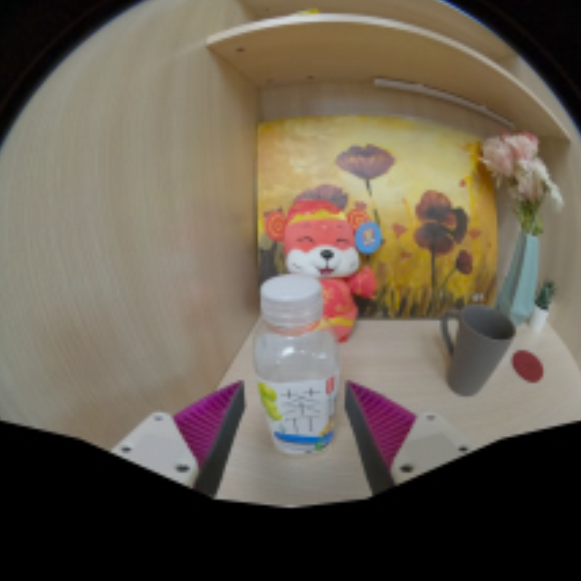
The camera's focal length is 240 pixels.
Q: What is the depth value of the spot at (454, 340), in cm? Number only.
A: 34.1
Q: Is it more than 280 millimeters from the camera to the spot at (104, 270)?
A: no
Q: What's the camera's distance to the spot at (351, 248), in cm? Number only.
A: 33.8
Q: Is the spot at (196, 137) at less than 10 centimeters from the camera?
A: no
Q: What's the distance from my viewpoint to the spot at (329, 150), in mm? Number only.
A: 380
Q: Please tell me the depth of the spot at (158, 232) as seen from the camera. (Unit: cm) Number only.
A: 19.4
